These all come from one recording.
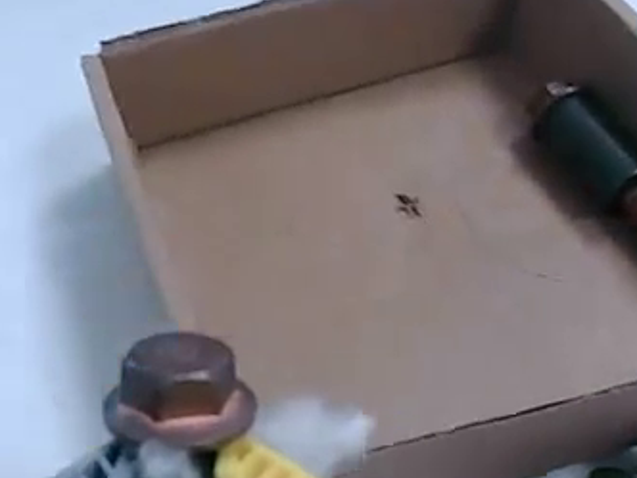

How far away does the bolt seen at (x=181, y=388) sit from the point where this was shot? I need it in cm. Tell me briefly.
The depth is 11.4 centimetres.

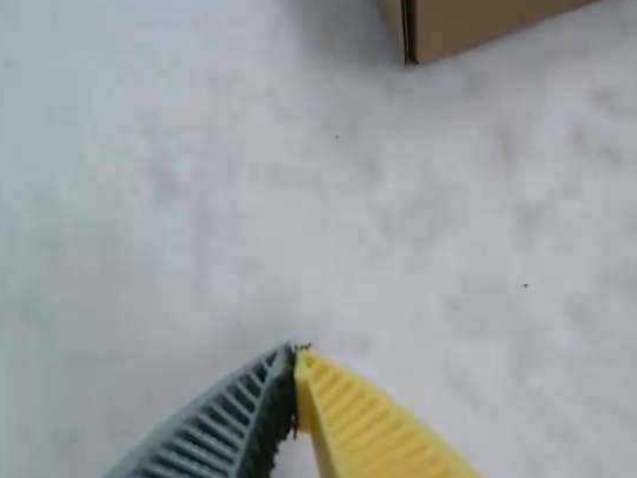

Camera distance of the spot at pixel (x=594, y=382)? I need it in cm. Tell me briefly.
I'd estimate 14.0 centimetres.

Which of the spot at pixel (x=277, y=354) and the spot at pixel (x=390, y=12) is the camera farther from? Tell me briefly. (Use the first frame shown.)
The spot at pixel (x=390, y=12) is deeper.

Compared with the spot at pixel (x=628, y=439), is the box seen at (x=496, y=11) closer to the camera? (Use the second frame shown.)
No.

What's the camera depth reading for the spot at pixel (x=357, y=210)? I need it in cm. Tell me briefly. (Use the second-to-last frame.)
The depth is 28.1 centimetres.

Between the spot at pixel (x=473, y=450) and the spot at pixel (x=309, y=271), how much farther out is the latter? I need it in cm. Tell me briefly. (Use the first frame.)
Around 6.8 centimetres deeper.

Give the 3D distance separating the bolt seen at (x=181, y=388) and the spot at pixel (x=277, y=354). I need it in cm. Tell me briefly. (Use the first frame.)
My estimate is 13.3 centimetres.

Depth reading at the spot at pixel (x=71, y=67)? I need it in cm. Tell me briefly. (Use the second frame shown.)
That's 21.7 centimetres.

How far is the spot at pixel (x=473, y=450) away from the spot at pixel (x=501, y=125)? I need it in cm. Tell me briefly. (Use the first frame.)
They're about 13.6 centimetres apart.

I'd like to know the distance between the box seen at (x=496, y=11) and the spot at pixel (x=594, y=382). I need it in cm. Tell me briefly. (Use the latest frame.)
Roughly 11.5 centimetres in a straight line.

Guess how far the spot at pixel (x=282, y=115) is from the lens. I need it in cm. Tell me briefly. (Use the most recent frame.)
Depth: 18.8 centimetres.

